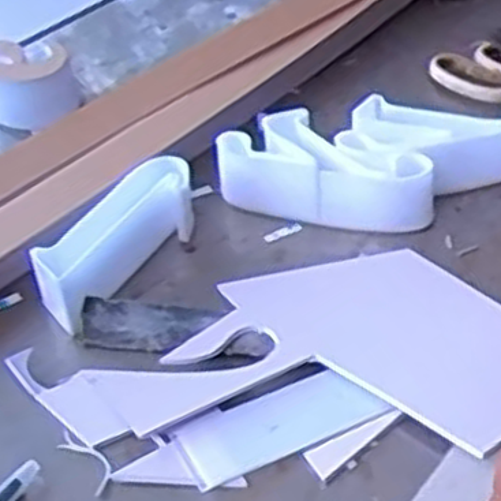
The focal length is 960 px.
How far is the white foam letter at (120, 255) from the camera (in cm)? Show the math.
Endpoints: (42, 302), (190, 180)
Real span ~ 11.6 cm
Apparent span = sqrt((190 - 42)**2 + (302 - 180)**2) = 192 px
Distance = focal length * real span / apparent span = 960 * 11.6 / 192 = 58.0 cm
